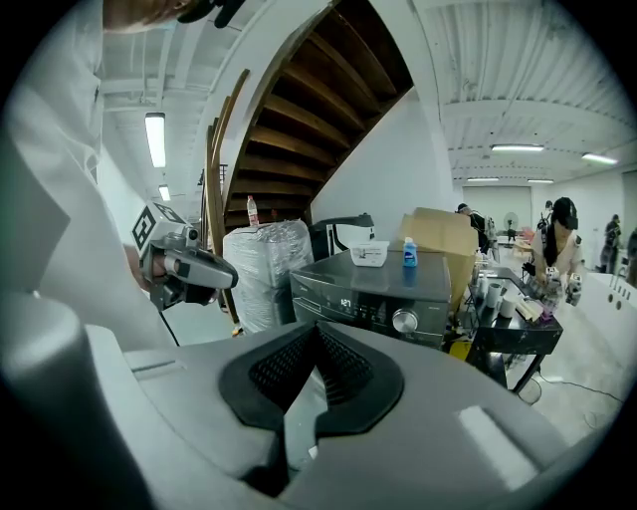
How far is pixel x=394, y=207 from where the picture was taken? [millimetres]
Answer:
1604 millimetres
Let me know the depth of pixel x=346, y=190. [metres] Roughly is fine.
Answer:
1.90 metres
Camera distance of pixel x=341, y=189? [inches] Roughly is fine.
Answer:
76 inches
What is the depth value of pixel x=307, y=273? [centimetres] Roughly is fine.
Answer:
62 centimetres
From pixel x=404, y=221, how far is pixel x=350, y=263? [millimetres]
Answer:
693 millimetres
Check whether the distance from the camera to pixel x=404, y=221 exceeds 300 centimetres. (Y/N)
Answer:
N
